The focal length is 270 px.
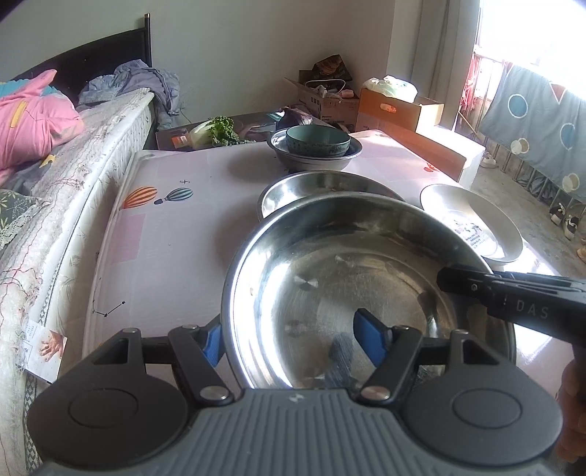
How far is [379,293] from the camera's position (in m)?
0.19

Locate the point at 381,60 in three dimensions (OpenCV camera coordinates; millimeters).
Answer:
(520, -1138, 1278)

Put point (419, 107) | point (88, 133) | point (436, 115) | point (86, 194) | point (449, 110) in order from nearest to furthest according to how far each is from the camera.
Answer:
point (86, 194), point (88, 133), point (419, 107), point (436, 115), point (449, 110)

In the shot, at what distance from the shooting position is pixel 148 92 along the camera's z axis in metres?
1.05

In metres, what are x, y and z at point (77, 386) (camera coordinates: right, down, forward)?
(-0.059, 0.037, 0.050)

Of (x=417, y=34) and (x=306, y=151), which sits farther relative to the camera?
(x=417, y=34)

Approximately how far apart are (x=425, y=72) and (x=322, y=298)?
1732 millimetres

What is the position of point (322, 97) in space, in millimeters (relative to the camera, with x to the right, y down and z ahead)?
(174, -957, 1509)

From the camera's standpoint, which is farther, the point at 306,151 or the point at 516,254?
the point at 306,151

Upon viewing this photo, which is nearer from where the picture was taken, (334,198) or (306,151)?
(334,198)

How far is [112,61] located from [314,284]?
6.164ft

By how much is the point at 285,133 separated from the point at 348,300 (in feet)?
1.34

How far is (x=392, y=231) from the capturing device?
0.669ft

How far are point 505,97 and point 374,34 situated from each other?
138.2 cm

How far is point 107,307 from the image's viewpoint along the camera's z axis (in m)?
0.24

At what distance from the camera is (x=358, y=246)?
202 mm

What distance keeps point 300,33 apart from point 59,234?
191.1cm

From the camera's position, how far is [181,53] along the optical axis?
4.255 ft

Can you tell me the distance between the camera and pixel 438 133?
1.03m

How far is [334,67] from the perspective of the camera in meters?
1.54

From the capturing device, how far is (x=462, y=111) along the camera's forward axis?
6.849ft

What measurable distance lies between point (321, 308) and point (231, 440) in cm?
13.2

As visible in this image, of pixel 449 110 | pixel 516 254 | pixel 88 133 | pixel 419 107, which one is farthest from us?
pixel 449 110
